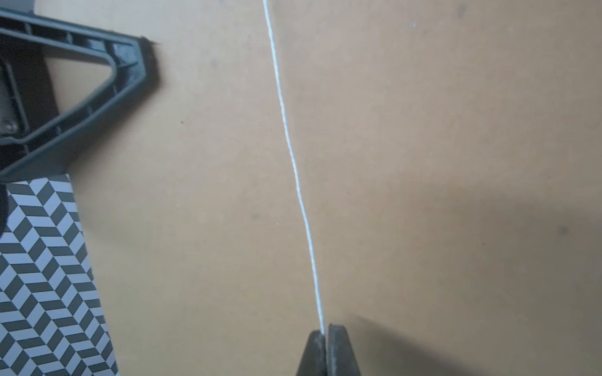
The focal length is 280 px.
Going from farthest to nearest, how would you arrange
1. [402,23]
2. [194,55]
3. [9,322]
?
[9,322] > [194,55] > [402,23]

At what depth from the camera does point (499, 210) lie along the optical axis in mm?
79

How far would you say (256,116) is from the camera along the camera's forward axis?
9.8 centimetres

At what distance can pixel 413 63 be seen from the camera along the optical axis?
0.08 metres

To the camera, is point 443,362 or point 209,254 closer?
point 443,362

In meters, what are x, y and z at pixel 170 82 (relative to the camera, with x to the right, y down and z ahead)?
(-0.051, -0.039, 0.108)

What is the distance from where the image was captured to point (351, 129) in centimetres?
8.8

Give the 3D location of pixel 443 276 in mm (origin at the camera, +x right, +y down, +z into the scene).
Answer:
(45, 26, 89)

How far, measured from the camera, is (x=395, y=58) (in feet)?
0.26

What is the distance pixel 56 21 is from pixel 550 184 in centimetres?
17.4

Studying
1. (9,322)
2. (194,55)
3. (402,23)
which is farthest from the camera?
(9,322)

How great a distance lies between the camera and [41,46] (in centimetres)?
11.8

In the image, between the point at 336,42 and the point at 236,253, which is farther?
the point at 236,253

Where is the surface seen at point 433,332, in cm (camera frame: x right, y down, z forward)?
(4.4, 4.5, 9.4)

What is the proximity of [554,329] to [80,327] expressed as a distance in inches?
29.34

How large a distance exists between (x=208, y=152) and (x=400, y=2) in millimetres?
80

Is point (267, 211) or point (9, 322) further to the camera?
point (9, 322)

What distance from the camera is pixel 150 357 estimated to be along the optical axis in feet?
0.50

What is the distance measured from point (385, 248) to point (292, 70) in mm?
63

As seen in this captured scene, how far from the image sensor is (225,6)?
9.6 cm

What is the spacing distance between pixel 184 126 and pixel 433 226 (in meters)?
0.10

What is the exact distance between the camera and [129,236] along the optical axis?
13.7 centimetres
